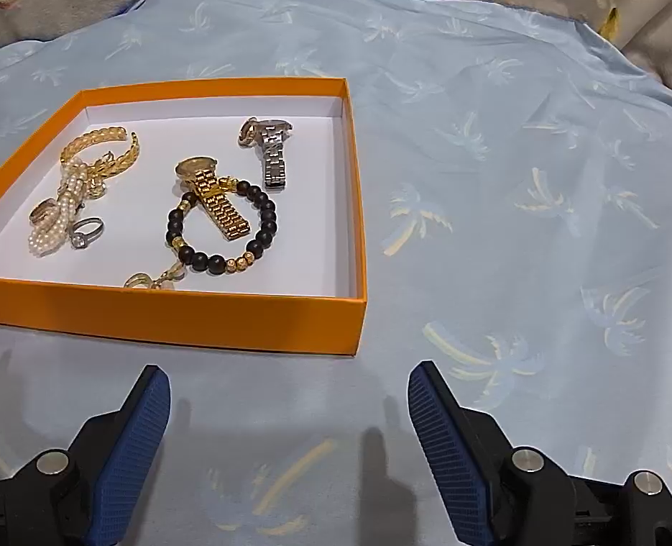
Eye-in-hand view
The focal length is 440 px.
Give me the depth of the point at (192, 239). Measure in cm. No need to be exact. Answer in JSON.
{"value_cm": 21}
Depth ordering question: the point at (485, 298) in front of the point at (276, 206) relative to the camera? Answer in JSON.
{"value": true}
So how far away from us is the point at (230, 173) in this picture? Measure in cm. No need to be exact. Answer in JSON.
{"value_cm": 25}
